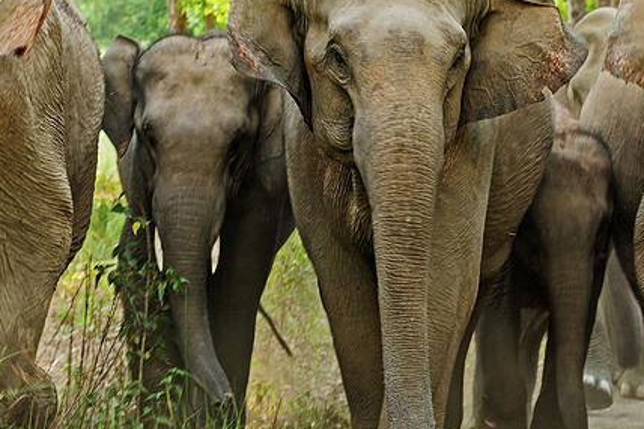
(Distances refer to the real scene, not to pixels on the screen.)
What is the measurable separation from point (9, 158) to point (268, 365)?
842 cm

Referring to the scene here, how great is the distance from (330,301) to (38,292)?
1.77 meters

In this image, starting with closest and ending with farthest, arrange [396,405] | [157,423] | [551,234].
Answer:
[396,405], [157,423], [551,234]

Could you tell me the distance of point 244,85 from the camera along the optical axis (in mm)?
16737

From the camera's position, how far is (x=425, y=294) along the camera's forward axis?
13.3 meters

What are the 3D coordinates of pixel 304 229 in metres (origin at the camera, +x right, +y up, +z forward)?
(-0.08, -0.07, 14.94)

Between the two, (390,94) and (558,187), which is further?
(558,187)

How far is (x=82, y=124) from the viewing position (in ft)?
50.0

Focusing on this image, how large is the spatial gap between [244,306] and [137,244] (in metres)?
0.64

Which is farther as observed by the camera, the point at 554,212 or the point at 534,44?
the point at 554,212

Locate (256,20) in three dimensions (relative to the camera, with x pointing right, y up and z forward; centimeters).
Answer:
(-29, 85, 1445)

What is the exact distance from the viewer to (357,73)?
1325 cm

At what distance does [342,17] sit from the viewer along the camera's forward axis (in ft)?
44.3

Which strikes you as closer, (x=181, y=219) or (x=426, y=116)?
(x=426, y=116)

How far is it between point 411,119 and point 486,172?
2129 mm

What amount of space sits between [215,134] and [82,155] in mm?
951

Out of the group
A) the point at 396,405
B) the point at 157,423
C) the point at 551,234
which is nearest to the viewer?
the point at 396,405

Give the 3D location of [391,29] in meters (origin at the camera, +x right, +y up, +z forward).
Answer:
(0.28, 0.74, 13.20)

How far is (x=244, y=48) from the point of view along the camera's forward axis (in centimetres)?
1431

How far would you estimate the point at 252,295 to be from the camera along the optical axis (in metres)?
17.1

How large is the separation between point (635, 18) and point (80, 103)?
2.68 metres

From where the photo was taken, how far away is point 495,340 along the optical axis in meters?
19.0

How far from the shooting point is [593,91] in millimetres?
20508
